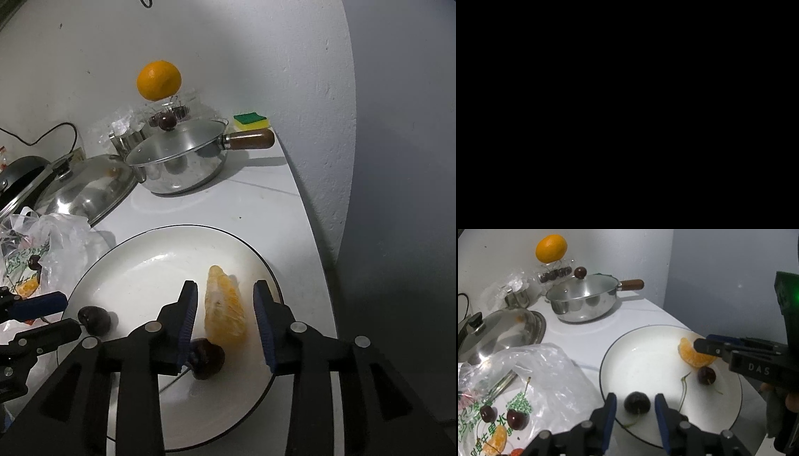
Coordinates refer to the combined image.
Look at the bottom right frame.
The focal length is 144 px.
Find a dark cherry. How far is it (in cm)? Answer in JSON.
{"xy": [636, 405], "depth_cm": 13.8}
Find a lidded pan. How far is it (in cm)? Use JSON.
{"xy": [583, 304], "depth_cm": 24.2}
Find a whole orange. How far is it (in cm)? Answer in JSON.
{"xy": [551, 251], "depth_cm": 24.3}
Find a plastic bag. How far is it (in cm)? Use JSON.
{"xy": [524, 388], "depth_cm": 16.7}
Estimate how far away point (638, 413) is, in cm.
13.7
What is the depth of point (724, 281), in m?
0.288
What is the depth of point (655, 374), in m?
0.193
